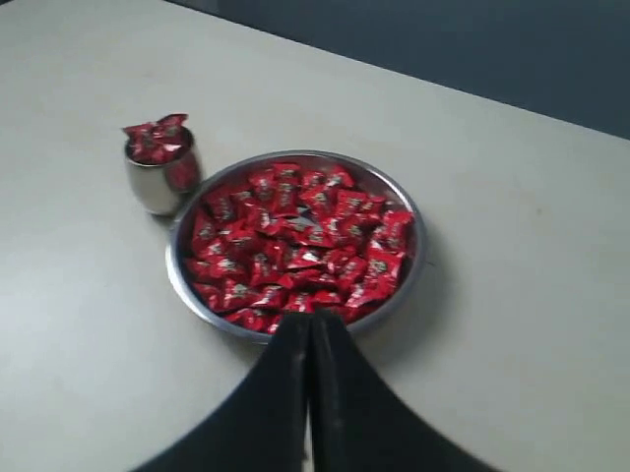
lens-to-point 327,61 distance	712 mm
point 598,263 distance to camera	466 mm
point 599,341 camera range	410 mm
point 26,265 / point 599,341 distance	516 mm
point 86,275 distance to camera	453 mm
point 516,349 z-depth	404 mm
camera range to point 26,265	460 mm
